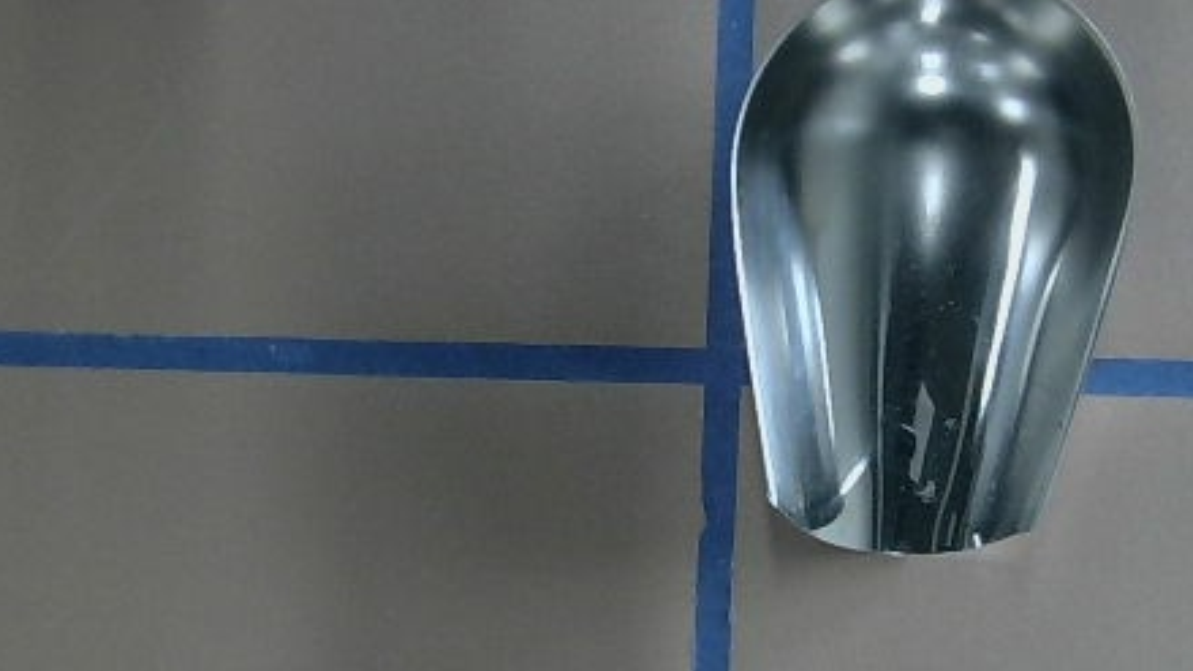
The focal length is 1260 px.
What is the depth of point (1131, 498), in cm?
34.0
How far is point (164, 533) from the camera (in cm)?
35.6
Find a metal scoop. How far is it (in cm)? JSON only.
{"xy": [930, 297], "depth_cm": 31.7}
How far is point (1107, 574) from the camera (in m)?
0.340
